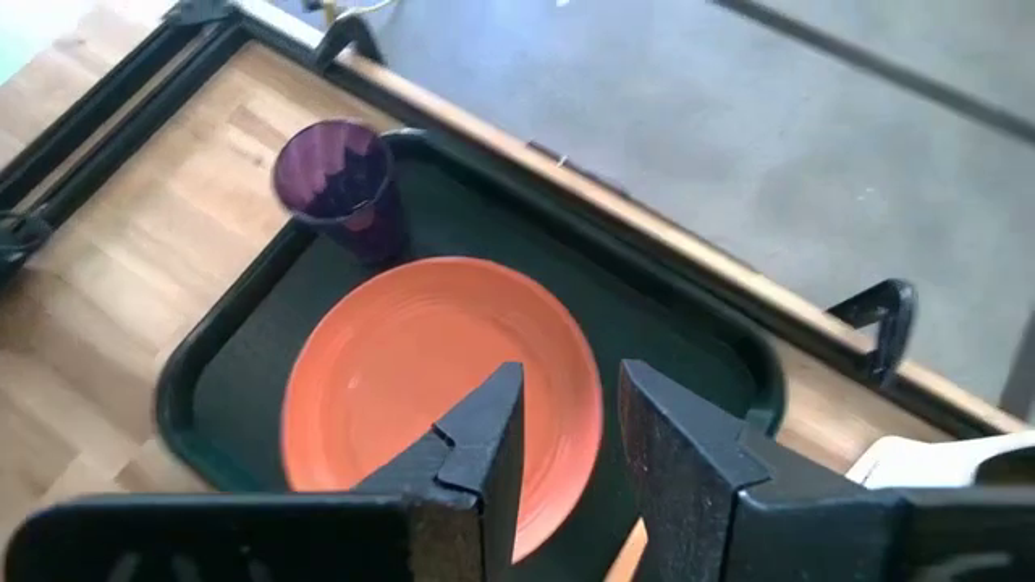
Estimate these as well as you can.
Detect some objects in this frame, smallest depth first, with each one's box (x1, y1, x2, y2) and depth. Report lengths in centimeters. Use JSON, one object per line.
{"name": "white plastic object", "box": [846, 430, 1035, 488], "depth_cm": 38.7}
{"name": "purple plastic cup", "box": [273, 120, 408, 264], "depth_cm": 43.7}
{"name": "dark green tray", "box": [157, 131, 784, 580], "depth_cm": 44.8}
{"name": "orange plate", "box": [281, 257, 602, 561], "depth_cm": 45.6}

